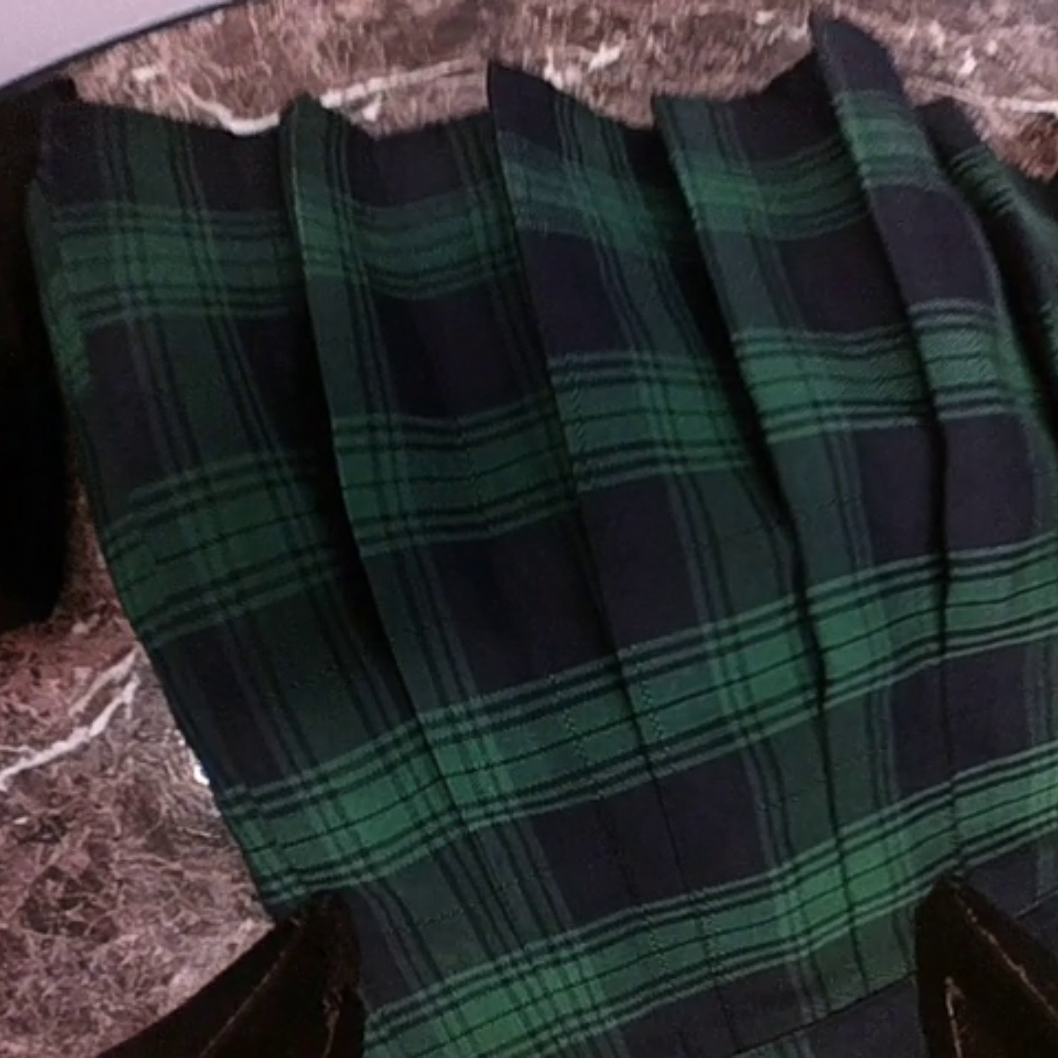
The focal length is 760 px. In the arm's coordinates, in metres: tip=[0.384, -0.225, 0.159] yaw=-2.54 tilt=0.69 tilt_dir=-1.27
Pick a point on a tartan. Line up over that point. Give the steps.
Tartan: at (741, 519)
Spot straight below the gripper: (540, 820)
Error right in the image ~ 0.056 m
Error up in the image ~ 0.084 m
Image right, in the arm's axes = (cos(yaw), sin(yaw)) = (cos(-2.54), sin(-2.54)) = (-0.824, -0.566)
Image up, in the arm's axes = (-sin(yaw), cos(yaw)) = (0.566, -0.824)
Move = error right * image right + error up * image up = 0.056 * (-0.824, -0.566) + 0.084 * (0.566, -0.824) = (0.001, -0.101) m
Target = tip + move = (0.384, -0.225) + (0.001, -0.101) = (0.385, -0.326) m
Distance to move = sqrt(0.001**2 + (-0.101)**2) = 0.101 m
Lined up already (within 0.02 m)? 0.101 >= 0.02, so no
